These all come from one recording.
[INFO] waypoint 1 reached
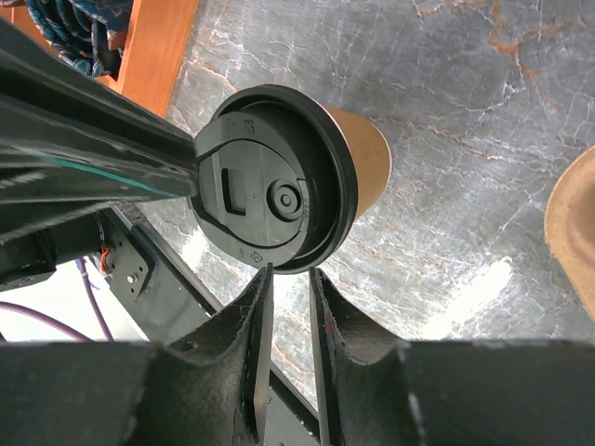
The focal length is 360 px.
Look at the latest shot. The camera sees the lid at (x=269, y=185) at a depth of 15.2 centimetres.
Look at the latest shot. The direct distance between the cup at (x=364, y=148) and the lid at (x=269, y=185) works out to 5.6 centimetres.
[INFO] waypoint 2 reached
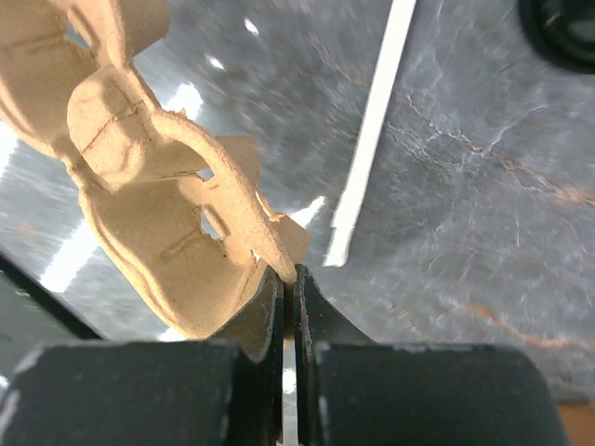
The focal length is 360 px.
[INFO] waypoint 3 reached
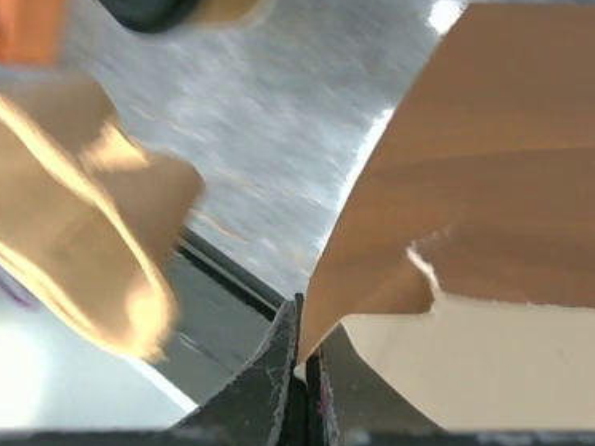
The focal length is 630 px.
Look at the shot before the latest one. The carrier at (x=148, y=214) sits 17.4 centimetres from the camera.
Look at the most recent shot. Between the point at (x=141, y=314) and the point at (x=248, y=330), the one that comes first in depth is the point at (x=141, y=314).
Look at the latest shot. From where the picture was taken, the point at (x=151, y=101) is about 51.0 centimetres away.
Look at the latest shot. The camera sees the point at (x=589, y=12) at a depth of 32.9 centimetres.
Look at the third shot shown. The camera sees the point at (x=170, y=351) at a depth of 55.0 centimetres.
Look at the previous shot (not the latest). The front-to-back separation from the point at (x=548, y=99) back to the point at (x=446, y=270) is 4.8 centimetres.
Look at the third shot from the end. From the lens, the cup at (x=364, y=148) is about 17.8 centimetres away.
